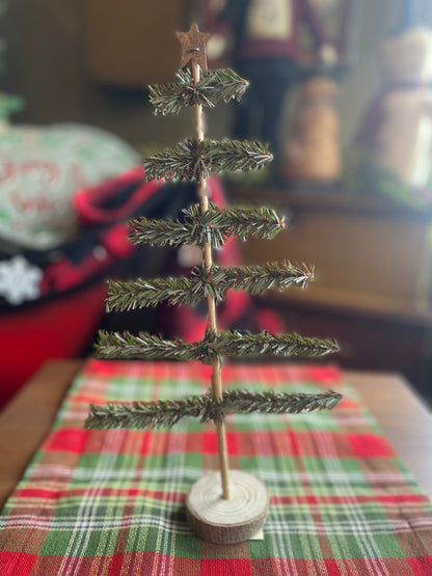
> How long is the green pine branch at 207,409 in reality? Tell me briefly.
The longest measurement of the green pine branch at 207,409 is around 22.5 centimetres.
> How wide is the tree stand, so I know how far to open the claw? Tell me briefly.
To grasp the tree stand, the gripper must open about 7.8 centimetres.
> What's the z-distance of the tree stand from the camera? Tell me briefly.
In this image, the depth of the tree stand is roughly 73.5 centimetres.
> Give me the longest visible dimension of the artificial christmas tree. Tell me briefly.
The physical length of the artificial christmas tree comes to roughly 44.3 centimetres.
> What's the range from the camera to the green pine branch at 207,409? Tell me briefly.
The depth of the green pine branch at 207,409 is 71.3 centimetres.
